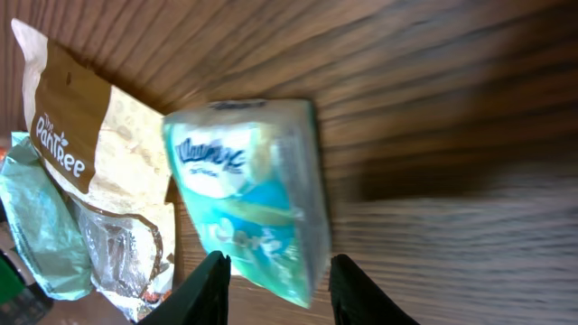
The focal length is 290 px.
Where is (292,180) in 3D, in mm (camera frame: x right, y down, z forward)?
(2, 6, 90)

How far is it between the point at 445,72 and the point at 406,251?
0.215ft

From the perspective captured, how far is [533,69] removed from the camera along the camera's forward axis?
67 mm

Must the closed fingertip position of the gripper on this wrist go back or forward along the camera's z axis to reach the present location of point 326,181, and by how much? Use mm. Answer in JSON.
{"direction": "forward", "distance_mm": 18}

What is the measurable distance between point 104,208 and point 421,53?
6.77 inches

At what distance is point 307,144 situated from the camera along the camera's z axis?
9.8cm

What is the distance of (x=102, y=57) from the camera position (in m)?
0.149

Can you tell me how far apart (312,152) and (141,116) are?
0.084 meters

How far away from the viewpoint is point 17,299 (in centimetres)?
46.9

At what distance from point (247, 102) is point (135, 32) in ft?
0.218

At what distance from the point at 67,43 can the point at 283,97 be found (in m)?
0.139

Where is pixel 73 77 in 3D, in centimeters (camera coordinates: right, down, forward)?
(-11.0, -4.4, 15.0)

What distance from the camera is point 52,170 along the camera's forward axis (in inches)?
6.77

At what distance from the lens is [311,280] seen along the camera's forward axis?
0.340 feet

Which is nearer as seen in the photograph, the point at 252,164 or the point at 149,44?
the point at 252,164

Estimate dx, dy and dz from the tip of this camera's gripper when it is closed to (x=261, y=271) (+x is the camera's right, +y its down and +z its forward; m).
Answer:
(-0.009, 0.004, 0.009)

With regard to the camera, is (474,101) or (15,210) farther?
(15,210)

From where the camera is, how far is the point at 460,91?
0.077 m

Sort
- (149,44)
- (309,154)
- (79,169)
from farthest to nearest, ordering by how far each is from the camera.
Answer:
(79,169) → (149,44) → (309,154)

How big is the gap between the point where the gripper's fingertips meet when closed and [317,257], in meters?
0.017

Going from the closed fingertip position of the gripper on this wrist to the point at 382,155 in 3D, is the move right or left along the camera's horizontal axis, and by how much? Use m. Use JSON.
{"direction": "right", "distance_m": 0.032}

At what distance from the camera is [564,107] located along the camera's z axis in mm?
67

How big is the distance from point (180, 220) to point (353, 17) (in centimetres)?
15.7

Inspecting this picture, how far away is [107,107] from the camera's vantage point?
0.140m

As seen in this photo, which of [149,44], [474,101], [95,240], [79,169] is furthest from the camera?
[95,240]

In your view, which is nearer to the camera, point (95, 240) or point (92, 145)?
point (92, 145)

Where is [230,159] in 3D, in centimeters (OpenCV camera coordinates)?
(-1.7, -0.1, 9.0)
